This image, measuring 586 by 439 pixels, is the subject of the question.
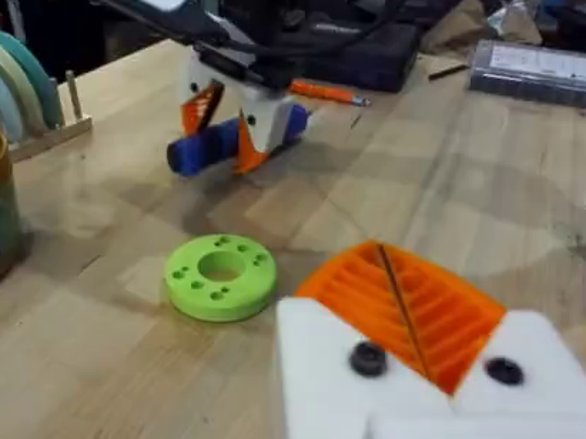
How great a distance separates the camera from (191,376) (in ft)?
1.127

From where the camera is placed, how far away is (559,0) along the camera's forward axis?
4.882 ft

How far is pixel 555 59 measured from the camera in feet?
2.855

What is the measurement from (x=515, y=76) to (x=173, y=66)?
529 millimetres

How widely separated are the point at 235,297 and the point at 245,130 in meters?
0.175

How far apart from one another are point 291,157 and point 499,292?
0.278 meters

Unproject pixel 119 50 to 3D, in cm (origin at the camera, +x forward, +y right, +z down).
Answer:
(259.8, -88.3, -85.6)

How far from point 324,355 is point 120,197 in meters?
0.443

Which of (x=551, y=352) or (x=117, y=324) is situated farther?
(x=117, y=324)

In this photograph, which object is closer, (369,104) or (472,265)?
(472,265)

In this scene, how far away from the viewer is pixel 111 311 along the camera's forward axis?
0.388m

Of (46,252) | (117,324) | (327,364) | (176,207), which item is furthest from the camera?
(176,207)

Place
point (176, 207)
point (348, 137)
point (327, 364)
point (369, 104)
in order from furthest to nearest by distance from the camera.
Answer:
1. point (369, 104)
2. point (348, 137)
3. point (176, 207)
4. point (327, 364)

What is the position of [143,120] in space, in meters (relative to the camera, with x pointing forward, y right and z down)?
(0.673, -0.197, -0.130)

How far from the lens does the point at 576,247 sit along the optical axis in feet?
1.631

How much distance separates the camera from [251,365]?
1.166ft

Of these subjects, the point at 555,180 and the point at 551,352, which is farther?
the point at 555,180

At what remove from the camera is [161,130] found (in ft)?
2.137

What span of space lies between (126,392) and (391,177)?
37.0 cm

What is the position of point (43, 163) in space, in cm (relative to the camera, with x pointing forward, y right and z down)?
(56.6, -28.0, -6.3)

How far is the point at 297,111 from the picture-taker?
0.621 meters

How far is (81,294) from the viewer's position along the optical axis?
0.400 m

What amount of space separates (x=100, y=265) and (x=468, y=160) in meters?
0.431
